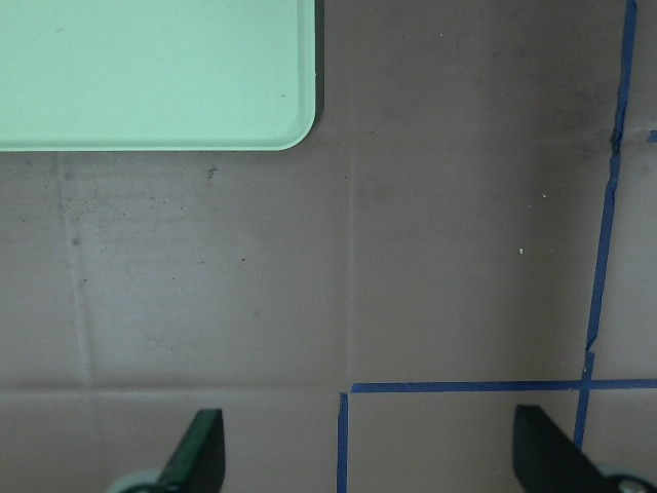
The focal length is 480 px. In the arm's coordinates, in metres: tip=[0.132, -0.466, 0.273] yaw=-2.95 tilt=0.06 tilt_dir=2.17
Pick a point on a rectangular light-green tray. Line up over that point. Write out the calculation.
Rectangular light-green tray: at (101, 74)
Going straight down, the gripper lands at: (339, 266)
Offset right in the picture ≈ -0.189 m
Offset up in the picture ≈ 0.166 m
Picture right, in the arm's axes = (cos(yaw), sin(yaw)) = (cos(-2.95), sin(-2.95)) = (-0.982, -0.190)
Picture up, in the arm's axes = (-sin(yaw), cos(yaw)) = (0.190, -0.982)
Move = offset right * picture right + offset up * picture up = -0.189 * (-0.982, -0.190) + 0.166 * (0.190, -0.982) = (0.217, -0.127) m
Target = tip + move = (0.132, -0.466) + (0.217, -0.127) = (0.349, -0.593) m
Length of the move = sqrt(0.217^2 + (-0.127)^2) = 0.251 m
Lined up already (within 0.02 m)? 0.251 >= 0.02, so no
